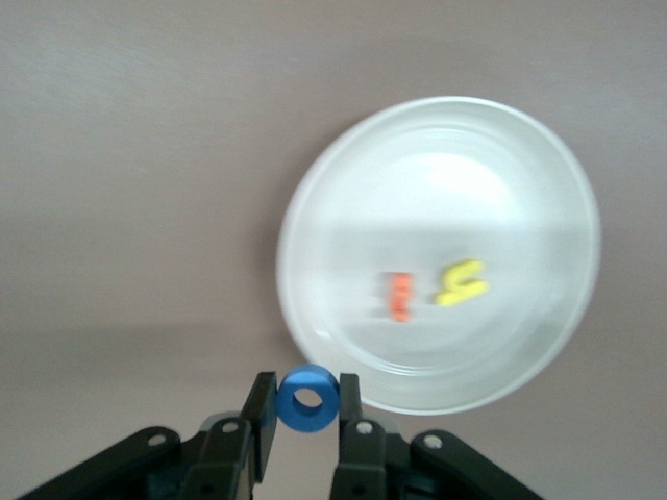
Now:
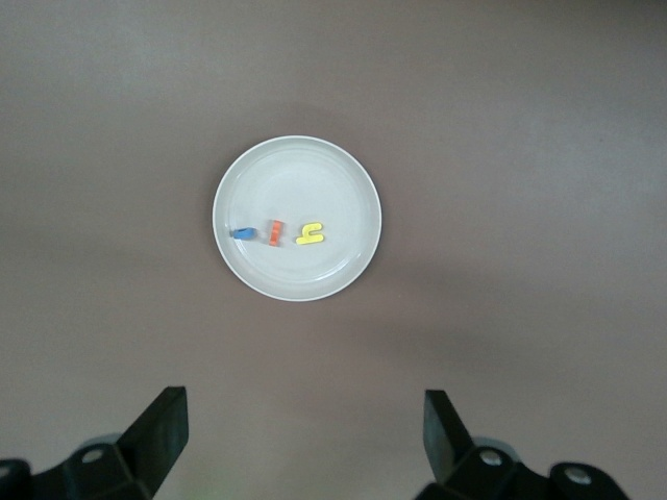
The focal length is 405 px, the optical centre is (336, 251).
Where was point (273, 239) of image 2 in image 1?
[397, 307]
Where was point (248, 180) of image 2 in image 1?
[335, 208]
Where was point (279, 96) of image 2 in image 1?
[367, 34]
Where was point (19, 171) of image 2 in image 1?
out of view
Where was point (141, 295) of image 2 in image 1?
hidden
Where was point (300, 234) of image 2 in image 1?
[442, 288]
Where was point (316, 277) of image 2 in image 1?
[478, 356]
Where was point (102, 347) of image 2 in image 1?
out of view
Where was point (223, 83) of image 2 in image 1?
[254, 29]
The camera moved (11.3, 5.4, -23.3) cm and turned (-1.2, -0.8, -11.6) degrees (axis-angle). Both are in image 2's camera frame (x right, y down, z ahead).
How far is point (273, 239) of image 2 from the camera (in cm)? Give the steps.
In image 1: (397, 307)
Lens distortion: small
With the camera's turn undone = (397, 307) rotated by (1.2, 0.8, 11.6) degrees = (391, 310)
Disparity in x = 391 - 273 = 118 px
Pixels from centre = 391 - 336 = 55 px
Depth = (focal length × move right - pixels from centre × move ahead) / disparity = (405 × 11.3 - 55 × (-23.3)) / 118 = (4576.5 - (-1281.5)) / 118 = 5858 / 118 = 49.6 cm
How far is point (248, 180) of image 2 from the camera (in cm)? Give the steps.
In image 1: (335, 208)
Lens distortion: small
With the camera's turn undone = (335, 208) rotated by (1.2, 0.8, 11.6) degrees = (350, 201)
Disparity in x = 350 - 248 = 102 px
Pixels from centre = 350 - 336 = 14 px
Depth = (focal length × move right - pixels from centre × move ahead) / disparity = (405 × 11.3 - 14 × (-23.3)) / 102 = (4576.5 - (-326.2)) / 102 = 4902.7 / 102 = 48.1 cm
